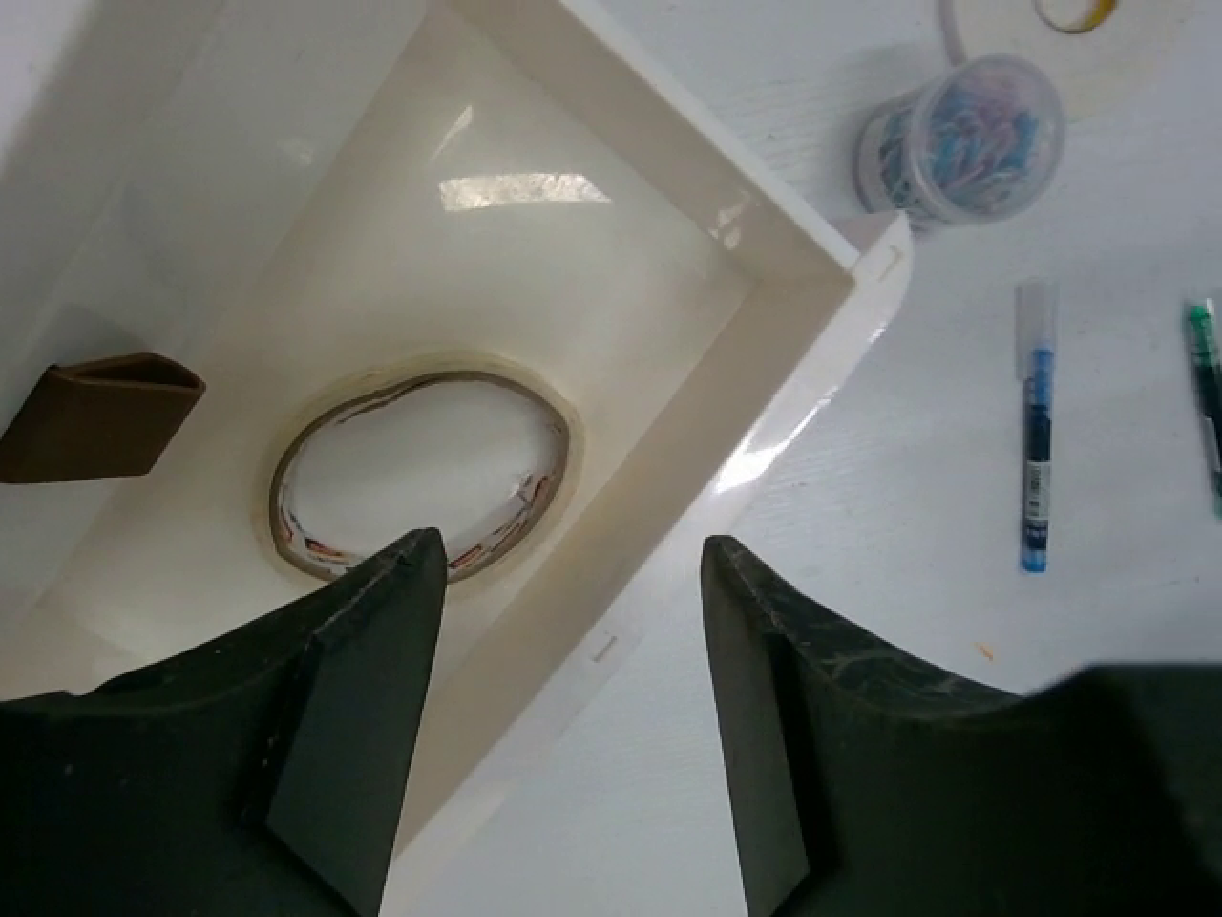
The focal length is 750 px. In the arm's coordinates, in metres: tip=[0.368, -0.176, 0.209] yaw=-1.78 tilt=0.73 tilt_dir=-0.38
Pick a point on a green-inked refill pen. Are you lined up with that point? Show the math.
Green-inked refill pen: pixel (1203, 344)
Going straight down, the gripper lands at: (535, 465)
Gap right in the image ≈ 0.327 m
Gap up in the image ≈ 0.040 m
Image right, in the arm's axes = (cos(yaw), sin(yaw)) = (cos(-1.78), sin(-1.78)) = (-0.208, -0.978)
Image up, in the arm's axes = (-sin(yaw), cos(yaw)) = (0.978, -0.208)
Move = gap right × image right + gap up × image up = 0.327 × (-0.208, -0.978) + 0.040 × (0.978, -0.208) = (-0.029, -0.328) m
Goal = tip + move = (0.368, -0.176) + (-0.029, -0.328) = (0.339, -0.504) m
Length of the move = √((-0.029)² + (-0.328)²) = 0.329 m
Lined up (within 0.02 m)? 0.329 ≥ 0.02, so no
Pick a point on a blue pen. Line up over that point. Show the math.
Blue pen: pixel (1037, 295)
Going straight down, the gripper lands at: (535, 465)
Gap right in the image ≈ 0.236 m
Gap up in the image ≈ 0.062 m
Image right, in the arm's axes = (cos(yaw), sin(yaw)) = (cos(-1.78), sin(-1.78)) = (-0.208, -0.978)
Image up, in the arm's axes = (-sin(yaw), cos(yaw)) = (0.978, -0.208)
Move = gap right × image right + gap up × image up = 0.236 × (-0.208, -0.978) + 0.062 × (0.978, -0.208) = (0.012, -0.244) m
Goal = tip + move = (0.368, -0.176) + (0.012, -0.244) = (0.380, -0.420) m
Length of the move = √(0.012² + (-0.244)²) = 0.244 m
Lined up before the move (within 0.02 m)? 0.244 ≥ 0.02, so no
